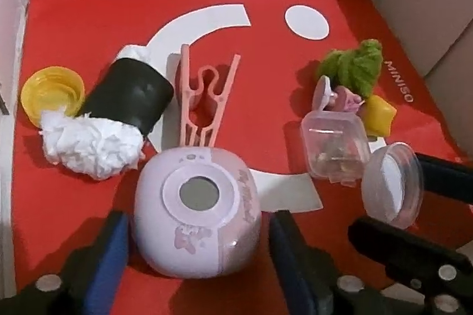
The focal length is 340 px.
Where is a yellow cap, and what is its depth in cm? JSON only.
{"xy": [52, 90], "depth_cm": 14.5}
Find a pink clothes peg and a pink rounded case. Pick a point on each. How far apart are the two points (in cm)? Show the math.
Pink clothes peg: at (204, 96), depth ≈ 15.6 cm
Pink rounded case: at (199, 212), depth ≈ 10.5 cm
Offset in the image plane ≈ 4.2 cm
Depth offset = 15.6 - 10.5 = 5.1 cm
Straight-line distance = sqrt(offset in the image plane^2 + depth offset^2) = sqrt(4.2^2 + 5.1^2) = 6.6 cm
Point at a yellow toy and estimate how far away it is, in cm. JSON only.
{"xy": [378, 112], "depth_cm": 16.2}
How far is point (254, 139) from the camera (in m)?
0.159
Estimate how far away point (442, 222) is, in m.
0.147
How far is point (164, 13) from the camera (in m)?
0.193
